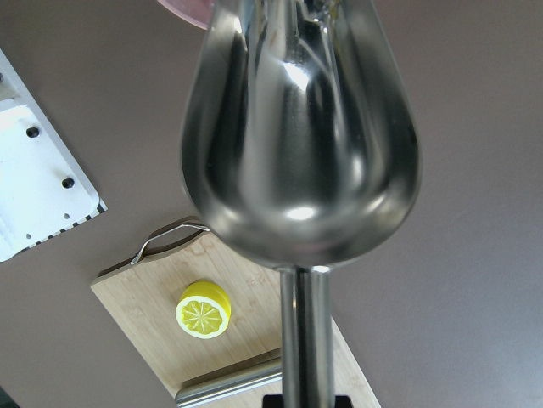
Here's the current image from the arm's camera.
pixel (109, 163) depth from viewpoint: 419 mm
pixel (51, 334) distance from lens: 517 mm
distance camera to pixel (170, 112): 391 mm
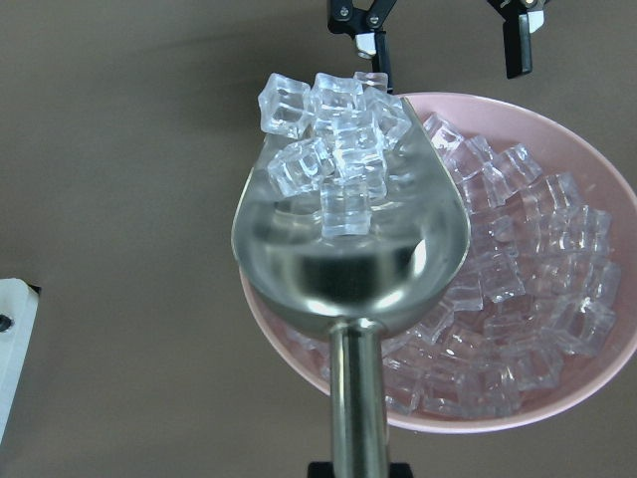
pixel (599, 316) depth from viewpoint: 215 mm
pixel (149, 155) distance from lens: 405 mm
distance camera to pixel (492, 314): 253 mm
